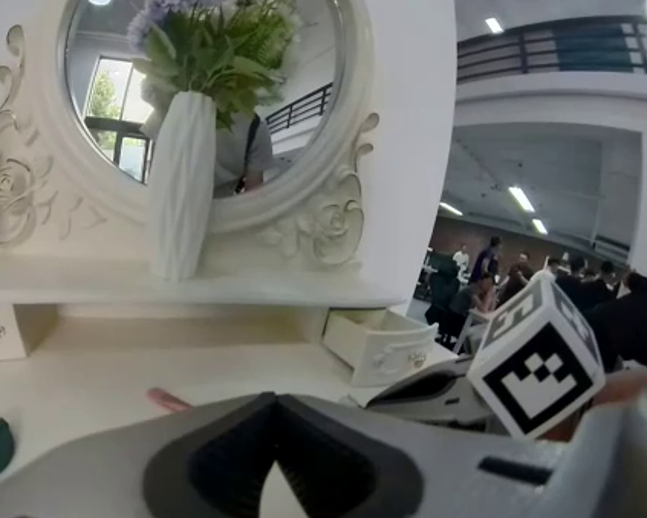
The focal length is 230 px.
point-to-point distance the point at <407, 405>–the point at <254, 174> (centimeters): 38
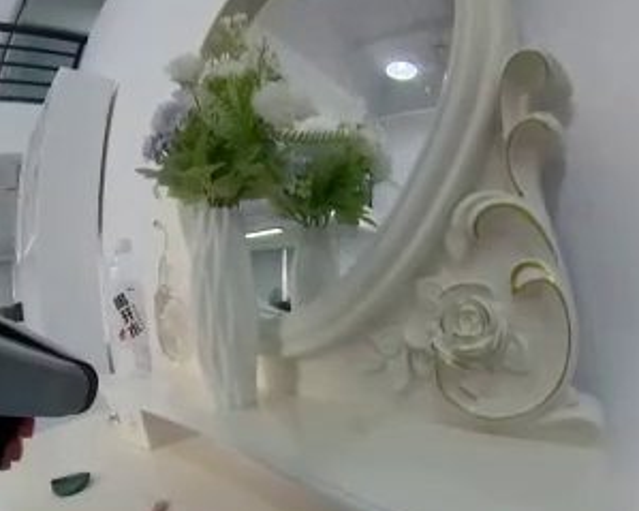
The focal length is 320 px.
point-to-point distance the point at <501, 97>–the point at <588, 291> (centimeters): 17
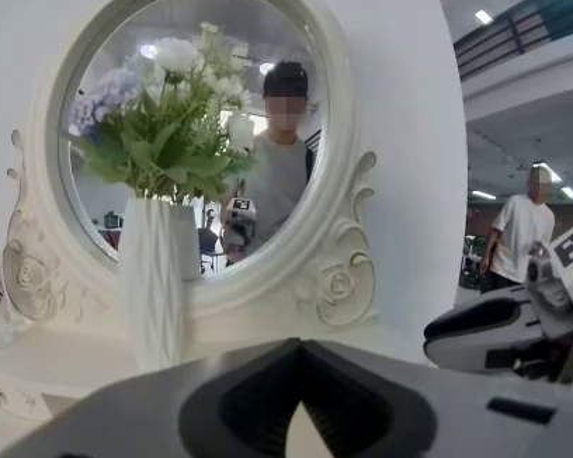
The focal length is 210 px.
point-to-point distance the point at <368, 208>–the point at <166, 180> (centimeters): 31
